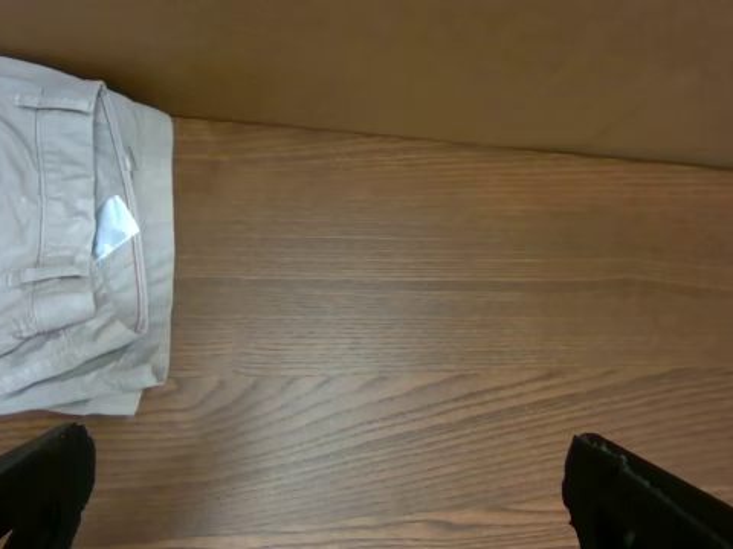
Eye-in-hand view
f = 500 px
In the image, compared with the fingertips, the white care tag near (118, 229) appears higher.
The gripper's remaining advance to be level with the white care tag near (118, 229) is 11.8 inches.
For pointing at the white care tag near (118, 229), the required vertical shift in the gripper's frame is down.
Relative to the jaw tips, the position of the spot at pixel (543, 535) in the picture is lower.
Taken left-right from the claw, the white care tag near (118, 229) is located 6.8 inches to the left.
